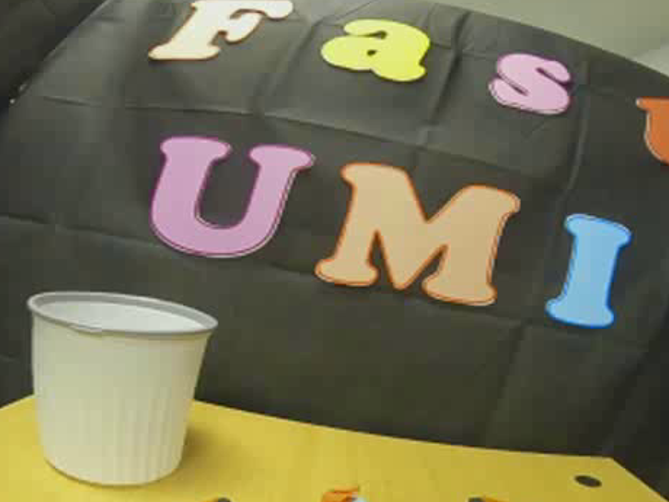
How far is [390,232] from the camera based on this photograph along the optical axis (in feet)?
2.45

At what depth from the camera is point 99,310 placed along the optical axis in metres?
0.52

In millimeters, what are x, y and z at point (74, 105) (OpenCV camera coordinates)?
(-516, -354, 794)

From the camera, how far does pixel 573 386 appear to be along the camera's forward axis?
70.2cm

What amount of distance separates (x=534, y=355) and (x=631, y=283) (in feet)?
0.83

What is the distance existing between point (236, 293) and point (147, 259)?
6.70 inches

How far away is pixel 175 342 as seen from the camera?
1.339 feet

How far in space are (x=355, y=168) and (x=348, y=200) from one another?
6.5 cm

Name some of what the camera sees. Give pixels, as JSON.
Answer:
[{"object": "white ribbed bin", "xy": [118, 386]}]

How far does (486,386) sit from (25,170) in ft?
3.20

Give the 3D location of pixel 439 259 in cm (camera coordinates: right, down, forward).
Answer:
(17.0, 1.3, 73.9)

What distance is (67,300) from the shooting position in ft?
1.61

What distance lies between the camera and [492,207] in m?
0.75

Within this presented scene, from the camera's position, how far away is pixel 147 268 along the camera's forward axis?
0.74m

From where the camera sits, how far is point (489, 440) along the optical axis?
691mm
